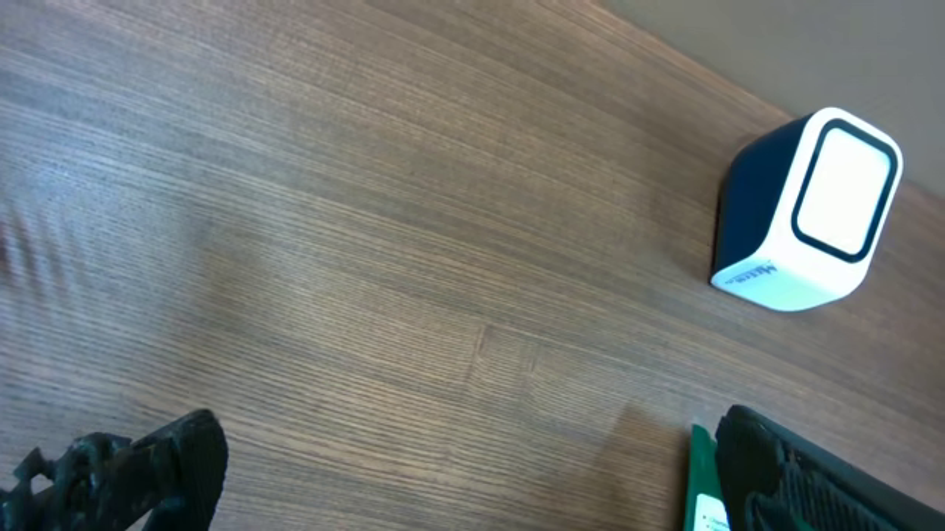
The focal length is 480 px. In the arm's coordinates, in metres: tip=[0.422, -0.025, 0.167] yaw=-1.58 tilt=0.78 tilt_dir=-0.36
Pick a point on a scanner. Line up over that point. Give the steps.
Scanner: pixel (811, 214)
Going straight down, the gripper lands at: (364, 411)
Error right in the picture ≈ 0.271 m
Error up in the picture ≈ 0.125 m
Picture right, in the arm's axes = (cos(yaw), sin(yaw)) = (cos(-1.58), sin(-1.58)) = (-0.009, -1.000)
Picture up, in the arm's axes = (-sin(yaw), cos(yaw)) = (1.000, -0.009)
Move = error right · picture right + error up · picture up = 0.271 · (-0.009, -1.000) + 0.125 · (1.000, -0.009) = (0.123, -0.272) m
Goal = tip + move = (0.422, -0.025) + (0.123, -0.272) = (0.545, -0.297) m
Length of the move = √(0.123² + (-0.272)²) = 0.299 m
Lined up before the move (within 0.02 m)? 0.299 ≥ 0.02, so no
